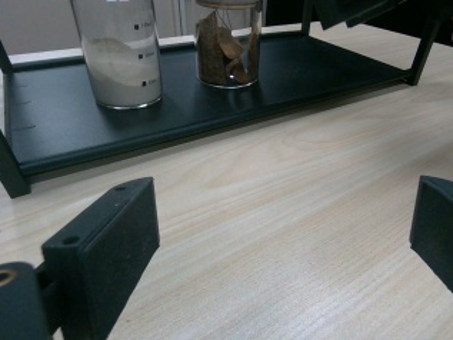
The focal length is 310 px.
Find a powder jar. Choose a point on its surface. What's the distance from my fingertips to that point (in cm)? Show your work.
Where the fingertips would meet: at (286, 189), depth ≈ 11.4 cm
Powder jar: at (117, 52), depth ≈ 22.6 cm
Forward = object depth - fingertip depth = 22.6 - 11.4 = 11.2 cm
Right of the fingertips ≈ -11.4 cm
Down from the fingertips ≈ -9.3 cm
Total distance = sqrt(forward^2 + right^2 + down^2) = sqrt(11.2^2 + (-11.4)^2 + (-9.3)^2) = 18.5 cm
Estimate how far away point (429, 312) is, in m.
0.136
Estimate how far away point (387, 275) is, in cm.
15.1
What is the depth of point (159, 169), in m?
0.209
